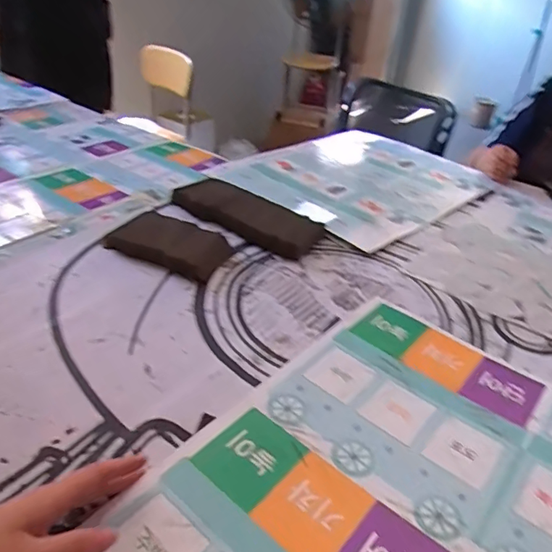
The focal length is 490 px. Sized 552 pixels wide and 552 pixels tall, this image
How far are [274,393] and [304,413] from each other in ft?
0.12

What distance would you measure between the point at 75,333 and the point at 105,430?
15.1 centimetres

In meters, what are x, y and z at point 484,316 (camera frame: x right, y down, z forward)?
(0.281, 0.054, 0.666)

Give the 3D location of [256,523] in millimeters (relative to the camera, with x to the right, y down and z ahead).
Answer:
(-16, 200, 400)

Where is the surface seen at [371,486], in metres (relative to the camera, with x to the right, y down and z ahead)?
(0.084, 0.185, 0.435)

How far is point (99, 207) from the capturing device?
82.4cm

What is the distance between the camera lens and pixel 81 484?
352 millimetres

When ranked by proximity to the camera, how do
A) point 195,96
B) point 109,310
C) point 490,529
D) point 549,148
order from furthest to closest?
point 195,96
point 549,148
point 109,310
point 490,529

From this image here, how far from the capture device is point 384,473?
1.461 ft

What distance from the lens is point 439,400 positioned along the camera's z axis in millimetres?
525

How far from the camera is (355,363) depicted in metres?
0.56

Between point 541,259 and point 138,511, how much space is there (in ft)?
2.31

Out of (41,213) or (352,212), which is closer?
(41,213)

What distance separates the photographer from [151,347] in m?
0.56

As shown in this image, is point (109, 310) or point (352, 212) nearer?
point (109, 310)

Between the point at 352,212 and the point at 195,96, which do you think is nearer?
the point at 352,212

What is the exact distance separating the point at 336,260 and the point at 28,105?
3.580ft

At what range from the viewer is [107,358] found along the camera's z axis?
1.786ft

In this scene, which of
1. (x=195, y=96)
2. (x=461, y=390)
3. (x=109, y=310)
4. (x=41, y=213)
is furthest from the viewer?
(x=195, y=96)

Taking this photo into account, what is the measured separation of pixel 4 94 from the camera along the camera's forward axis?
1466 millimetres

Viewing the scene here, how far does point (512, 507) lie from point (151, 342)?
0.39 m

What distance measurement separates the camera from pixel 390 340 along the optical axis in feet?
1.97

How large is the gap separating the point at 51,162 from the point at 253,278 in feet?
1.85
